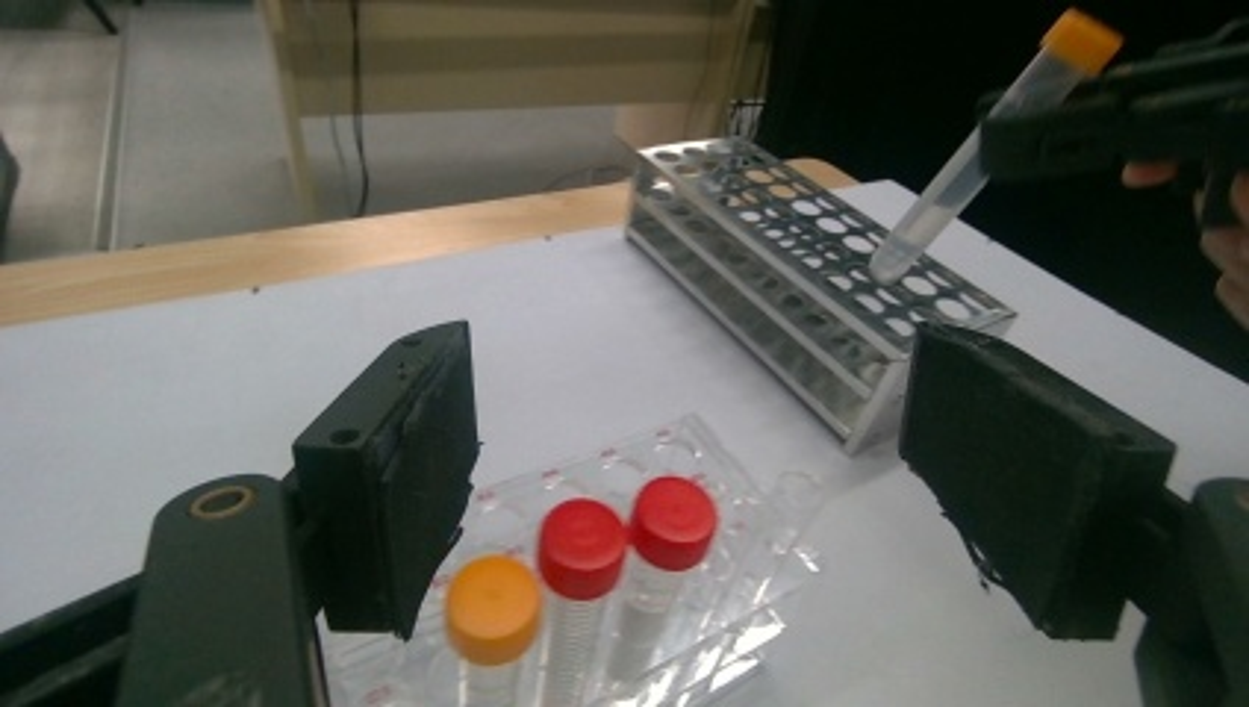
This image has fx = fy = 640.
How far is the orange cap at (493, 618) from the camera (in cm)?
12.9
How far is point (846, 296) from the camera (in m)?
0.340
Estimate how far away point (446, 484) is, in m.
0.084
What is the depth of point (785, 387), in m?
0.389
